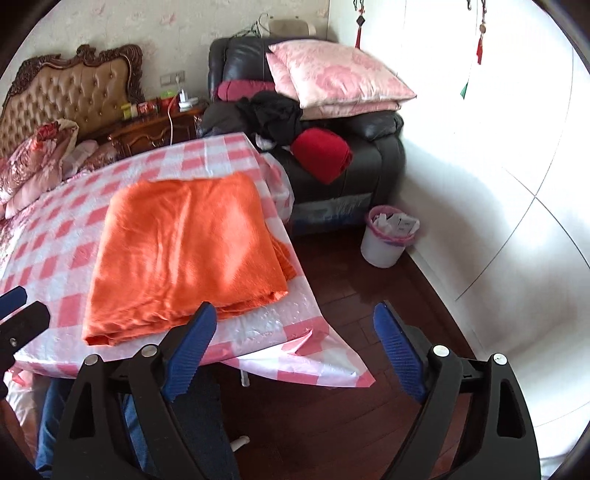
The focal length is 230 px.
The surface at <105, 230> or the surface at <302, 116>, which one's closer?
the surface at <105, 230>
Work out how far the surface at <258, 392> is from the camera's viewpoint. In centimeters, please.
roughly 65.4 centimeters
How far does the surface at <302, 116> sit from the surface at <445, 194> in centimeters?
roughly 65.6 centimeters
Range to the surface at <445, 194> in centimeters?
roughly 76.1 centimeters
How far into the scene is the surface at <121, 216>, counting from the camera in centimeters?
roughly 26.1 centimeters
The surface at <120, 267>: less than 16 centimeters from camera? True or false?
false
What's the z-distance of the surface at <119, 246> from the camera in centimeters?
roughly 24.4 centimeters
